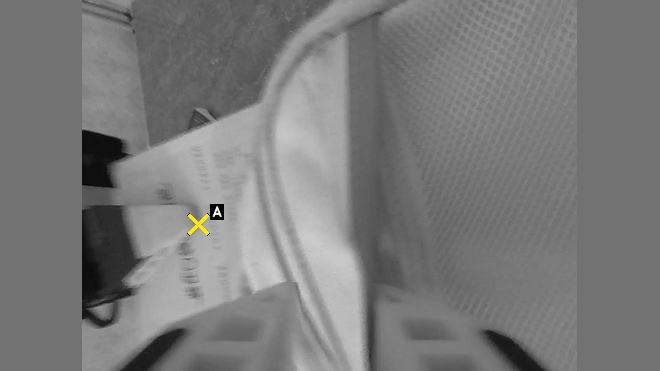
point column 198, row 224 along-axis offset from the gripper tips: 104 millimetres.
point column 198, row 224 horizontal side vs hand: Left.
